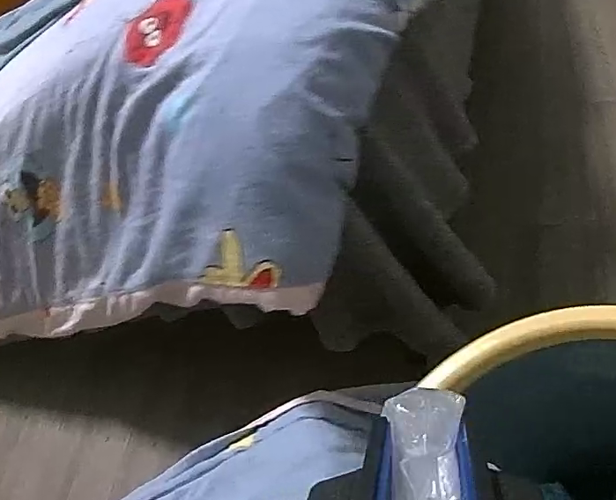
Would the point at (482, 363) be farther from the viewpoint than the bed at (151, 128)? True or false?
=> false
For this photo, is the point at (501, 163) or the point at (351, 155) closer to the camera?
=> the point at (351, 155)
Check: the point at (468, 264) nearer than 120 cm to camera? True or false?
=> true
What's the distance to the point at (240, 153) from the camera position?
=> about 34.1 cm
